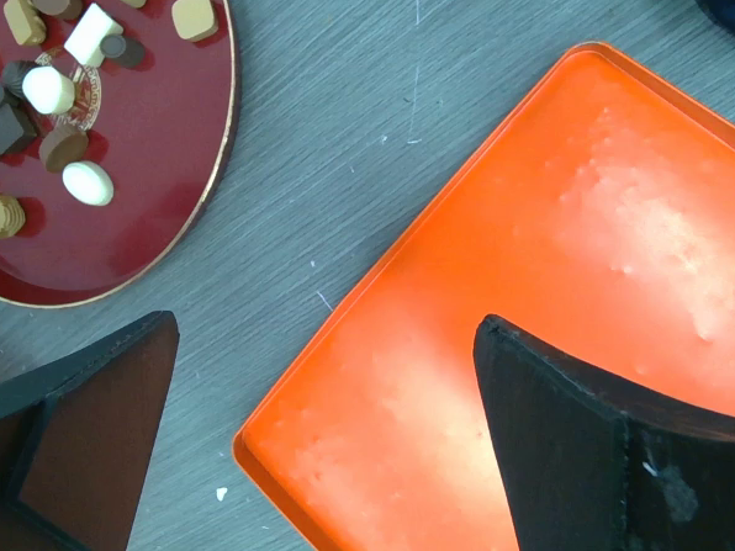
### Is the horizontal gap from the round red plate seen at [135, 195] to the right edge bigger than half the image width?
yes

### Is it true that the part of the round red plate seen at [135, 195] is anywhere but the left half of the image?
no

